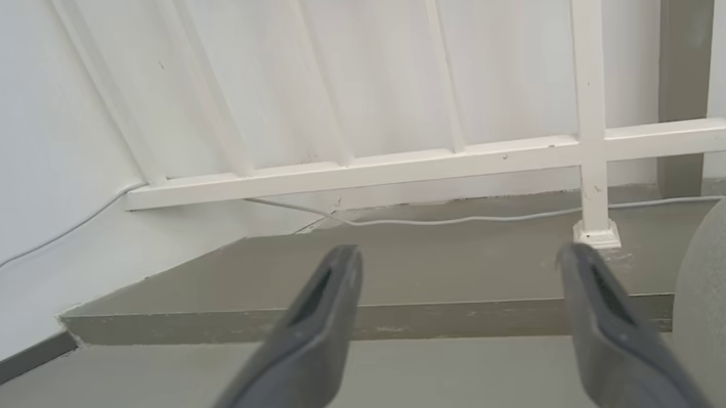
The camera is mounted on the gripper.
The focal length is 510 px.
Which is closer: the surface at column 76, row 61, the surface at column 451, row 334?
surface at column 451, row 334
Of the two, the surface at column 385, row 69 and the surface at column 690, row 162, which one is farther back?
surface at column 385, row 69
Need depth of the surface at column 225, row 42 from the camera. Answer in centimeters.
102.2
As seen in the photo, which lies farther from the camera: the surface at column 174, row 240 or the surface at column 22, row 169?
surface at column 174, row 240
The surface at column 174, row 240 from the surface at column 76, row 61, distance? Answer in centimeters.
37.0
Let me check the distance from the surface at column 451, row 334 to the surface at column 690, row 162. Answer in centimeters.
52.7
